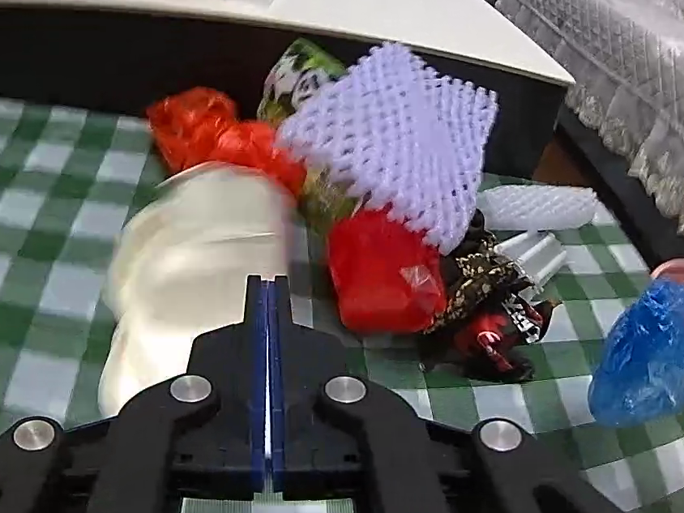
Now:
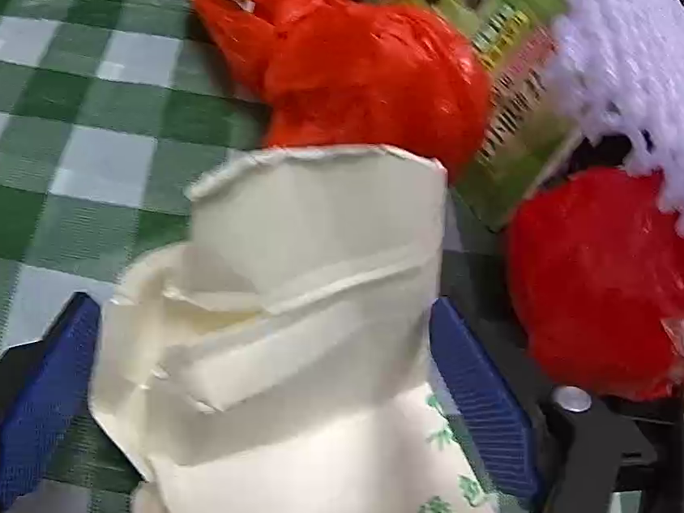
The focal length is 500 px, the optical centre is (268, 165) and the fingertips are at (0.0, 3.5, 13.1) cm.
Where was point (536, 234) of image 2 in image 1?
[336, 244]
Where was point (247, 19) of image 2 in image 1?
[178, 141]
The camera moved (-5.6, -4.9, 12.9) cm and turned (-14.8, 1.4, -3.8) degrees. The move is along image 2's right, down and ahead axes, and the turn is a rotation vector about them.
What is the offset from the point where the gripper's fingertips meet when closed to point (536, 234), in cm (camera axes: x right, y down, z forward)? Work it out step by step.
Match in image 1: (336, 244)
Lens distortion: too large to triangulate
Estimated depth ≈ 14.5 cm
Right of the camera ≈ 8.7 cm
Down from the camera ≈ 2.2 cm
From the fingertips = (right, down, depth) − fingertips = (8.7, 2.2, 14.5) − (0.0, 3.5, 13.1) = (8.7, -1.3, 1.4) cm
Between the fingers? no
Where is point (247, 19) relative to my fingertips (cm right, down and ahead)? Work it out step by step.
Match in image 1: (178, 141)
Lens distortion: small
Without the rotation = (178, 141) rotated by (14.8, -1.4, 3.8) degrees = (167, 0)
Shift in x = 167 − 247 = -80 px
Pixels from centre = 167 − 268 = -101 px
Depth = (focal length × move right − pixels from centre × move ahead) ÷ shift = (500 × (-5.6) − (-101) × 12.9) ÷ (-80) = (-2800 − (-1302.9)) ÷ (-80) = -1497.1 ÷ (-80) = 18.7 cm
Right of the camera ≈ -0.8 cm
Down from the camera ≈ -5.7 cm
From the fingertips = (right, down, depth) − fingertips = (-0.8, -5.7, 18.7) − (0.0, 3.5, 13.1) = (-0.8, -9.2, 5.6) cm
Between the fingers? no
